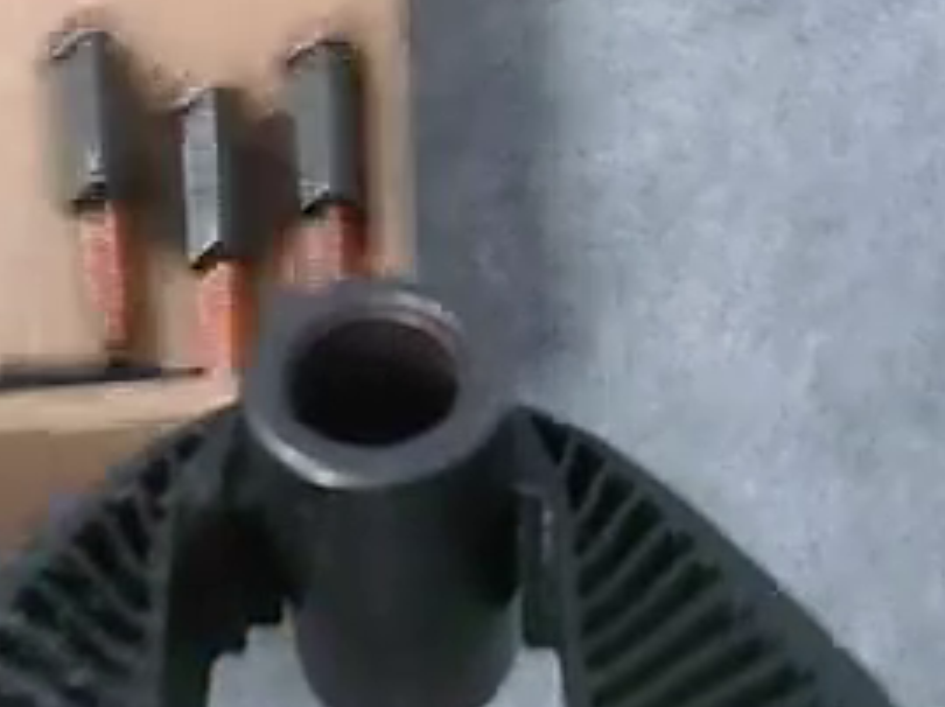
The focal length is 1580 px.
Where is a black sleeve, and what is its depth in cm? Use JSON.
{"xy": [376, 516], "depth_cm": 11.5}
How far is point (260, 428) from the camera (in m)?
0.115
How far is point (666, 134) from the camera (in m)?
0.342
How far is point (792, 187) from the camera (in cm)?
33.7
